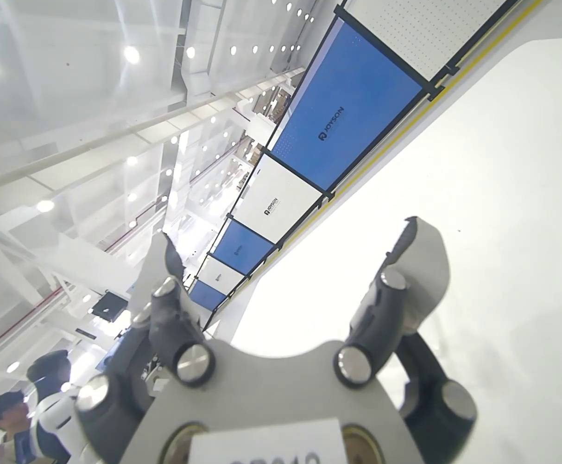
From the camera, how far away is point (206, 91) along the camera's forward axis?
28.779 feet

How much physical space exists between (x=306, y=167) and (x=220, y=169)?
310.82 inches

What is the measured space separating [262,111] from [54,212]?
30.238 ft

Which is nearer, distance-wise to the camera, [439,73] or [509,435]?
[509,435]

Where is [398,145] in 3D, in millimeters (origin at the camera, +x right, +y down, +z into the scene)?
(1061, -778, 1816)

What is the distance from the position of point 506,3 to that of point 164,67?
8.890m

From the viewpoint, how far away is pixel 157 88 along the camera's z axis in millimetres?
6968

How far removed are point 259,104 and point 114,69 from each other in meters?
6.419

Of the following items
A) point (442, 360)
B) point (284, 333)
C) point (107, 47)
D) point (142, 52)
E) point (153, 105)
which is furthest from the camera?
point (153, 105)

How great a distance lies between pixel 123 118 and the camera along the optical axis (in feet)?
21.402

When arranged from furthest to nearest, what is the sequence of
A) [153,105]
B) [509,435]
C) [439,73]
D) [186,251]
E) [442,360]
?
[186,251]
[153,105]
[439,73]
[442,360]
[509,435]

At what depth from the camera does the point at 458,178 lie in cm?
27.1

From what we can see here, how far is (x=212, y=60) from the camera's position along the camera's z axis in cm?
810.3

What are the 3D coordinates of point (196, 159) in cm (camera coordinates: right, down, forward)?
(-370.1, -327.8, 905.3)

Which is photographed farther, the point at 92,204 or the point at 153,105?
the point at 153,105

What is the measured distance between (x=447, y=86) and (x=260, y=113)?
985.9 cm

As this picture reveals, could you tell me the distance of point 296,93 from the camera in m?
2.069

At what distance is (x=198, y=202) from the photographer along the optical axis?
357.65 inches

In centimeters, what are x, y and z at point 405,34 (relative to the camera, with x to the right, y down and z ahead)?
(95.1, -150.9, 149.7)

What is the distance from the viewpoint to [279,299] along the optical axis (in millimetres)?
607

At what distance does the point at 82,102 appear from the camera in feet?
17.680

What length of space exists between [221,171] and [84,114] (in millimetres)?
4844

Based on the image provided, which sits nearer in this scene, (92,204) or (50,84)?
(50,84)
